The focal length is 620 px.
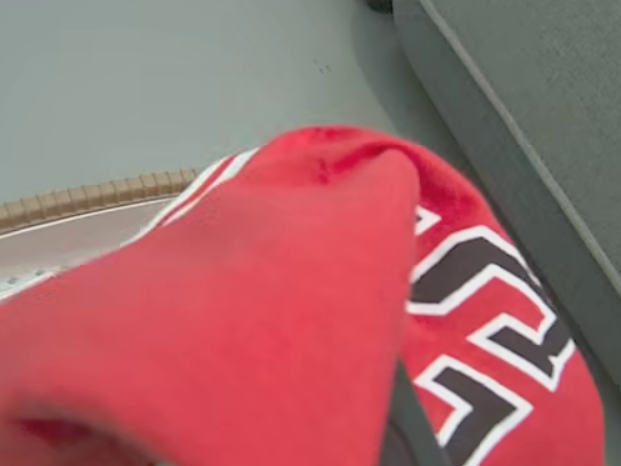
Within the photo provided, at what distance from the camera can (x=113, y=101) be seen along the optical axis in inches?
18.64

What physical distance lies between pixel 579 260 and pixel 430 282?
0.378 m

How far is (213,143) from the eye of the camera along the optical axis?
1.617 feet

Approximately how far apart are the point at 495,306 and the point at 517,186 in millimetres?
389

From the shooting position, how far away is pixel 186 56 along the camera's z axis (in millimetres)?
523

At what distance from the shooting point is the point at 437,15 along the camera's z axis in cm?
49.0

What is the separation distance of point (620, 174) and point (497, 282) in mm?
332

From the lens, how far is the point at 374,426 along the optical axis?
0.069 metres

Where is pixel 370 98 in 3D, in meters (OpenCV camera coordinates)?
(0.058, -0.129, 0.587)

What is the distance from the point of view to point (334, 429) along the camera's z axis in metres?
0.067

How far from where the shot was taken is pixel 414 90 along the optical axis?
0.616 m

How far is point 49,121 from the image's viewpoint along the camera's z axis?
0.444m

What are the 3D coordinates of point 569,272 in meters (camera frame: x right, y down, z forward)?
(0.199, 0.031, 0.471)

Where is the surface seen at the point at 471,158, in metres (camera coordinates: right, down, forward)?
(0.139, -0.064, 0.529)

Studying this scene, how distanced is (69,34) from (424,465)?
50.0 cm

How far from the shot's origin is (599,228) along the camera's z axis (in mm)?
425

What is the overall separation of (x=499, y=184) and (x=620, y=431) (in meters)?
0.236
